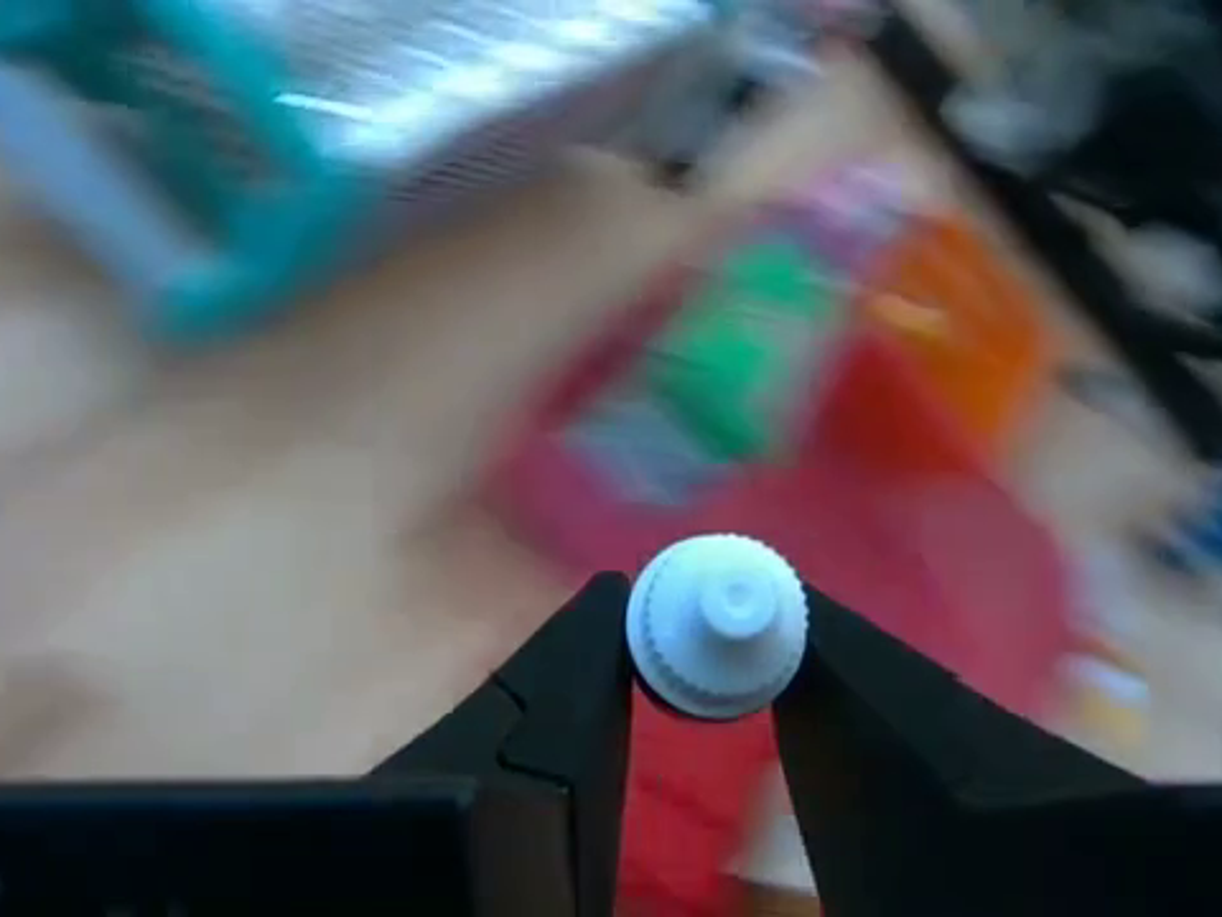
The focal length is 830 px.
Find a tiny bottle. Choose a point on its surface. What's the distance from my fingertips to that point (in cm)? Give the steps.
Where the fingertips would meet: pixel (699, 611), depth ≈ 11.0 cm
Tiny bottle: pixel (719, 622), depth ≈ 7.2 cm
Forward = object depth − fingertip depth = 7.2 − 11.0 = -3.8 cm
Right of the fingertips ≈ -0.2 cm
Down from the fingertips ≈ -0.5 cm
Straight-line distance = √(forward² + right² + down²) = √((-3.8)² + (-0.2)² + (-0.5)²) = 3.8 cm
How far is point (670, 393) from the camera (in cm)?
24.2
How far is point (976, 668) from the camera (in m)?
0.41
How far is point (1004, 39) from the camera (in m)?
0.71
